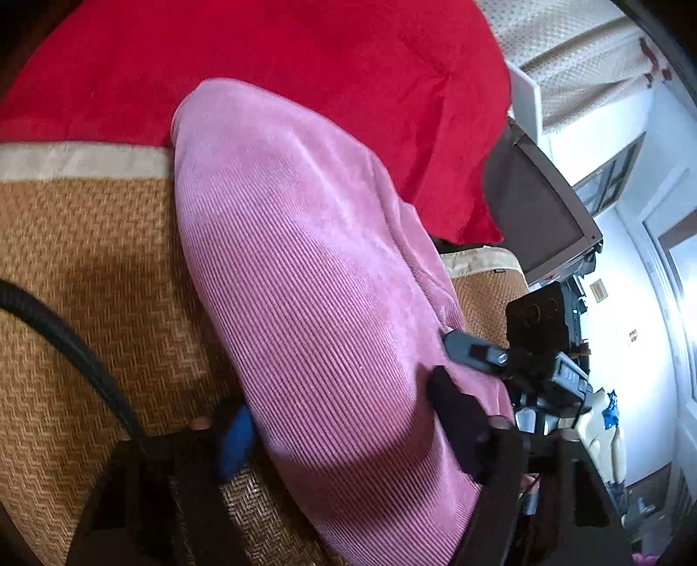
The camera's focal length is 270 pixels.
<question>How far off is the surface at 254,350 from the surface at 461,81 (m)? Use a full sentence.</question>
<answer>From the surface at 461,81 to the surface at 254,350 it is 0.517 m.</answer>
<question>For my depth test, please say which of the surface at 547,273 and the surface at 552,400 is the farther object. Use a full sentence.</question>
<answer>Of the surface at 547,273 and the surface at 552,400, the one sitting further away is the surface at 547,273.</answer>
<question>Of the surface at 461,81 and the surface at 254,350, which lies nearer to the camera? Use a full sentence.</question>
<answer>From the camera's viewpoint, the closer of the surface at 461,81 and the surface at 254,350 is the surface at 254,350.</answer>
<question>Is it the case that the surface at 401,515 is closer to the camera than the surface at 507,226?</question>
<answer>Yep.</answer>
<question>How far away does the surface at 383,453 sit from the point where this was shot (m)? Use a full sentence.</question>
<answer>From the lens, the surface at 383,453 is about 0.090 m away.</answer>
